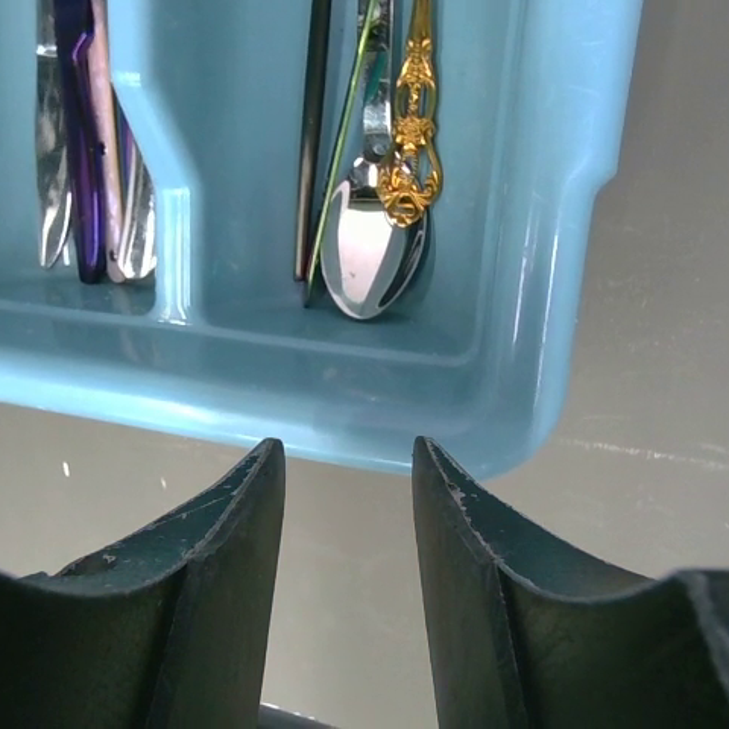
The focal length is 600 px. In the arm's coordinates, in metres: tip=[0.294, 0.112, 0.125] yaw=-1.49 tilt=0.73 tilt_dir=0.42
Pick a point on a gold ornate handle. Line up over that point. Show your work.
Gold ornate handle: pixel (409, 196)
Where the gripper would land: (370, 427)
Error right in the picture ≈ -0.004 m
Error up in the picture ≈ 0.069 m
Picture right, in the arm's axes = (cos(yaw), sin(yaw)) = (cos(-1.49), sin(-1.49)) = (0.081, -0.997)
Picture up, in the arm's axes = (-sin(yaw), cos(yaw)) = (0.997, 0.081)
Move = error right × picture right + error up × picture up = -0.004 × (0.081, -0.997) + 0.069 × (0.997, 0.081) = (0.068, 0.010) m
New position = tip + move = (0.294, 0.112) + (0.068, 0.010) = (0.362, 0.122) m
Distance to move = √(0.068² + 0.010²) = 0.069 m
Lined up to begin with (within 0.02 m)? 0.069 ≥ 0.02, so no
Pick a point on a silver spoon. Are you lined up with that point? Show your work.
Silver spoon: pixel (371, 257)
Where the gripper would land: (370, 427)
Error right in the picture ≈ -0.017 m
Error up in the picture ≈ 0.047 m
Picture right, in the arm's axes = (cos(yaw), sin(yaw)) = (cos(-1.49), sin(-1.49)) = (0.081, -0.997)
Picture up, in the arm's axes = (-sin(yaw), cos(yaw)) = (0.997, 0.081)
Move = error right × picture right + error up × picture up = -0.017 × (0.081, -0.997) + 0.047 × (0.997, 0.081) = (0.045, 0.021) m
New position = tip + move = (0.294, 0.112) + (0.045, 0.021) = (0.339, 0.133) m
Distance to move = √(0.045² + 0.021²) = 0.050 m
Lined up (within 0.02 m)? 0.050 ≥ 0.02, so no
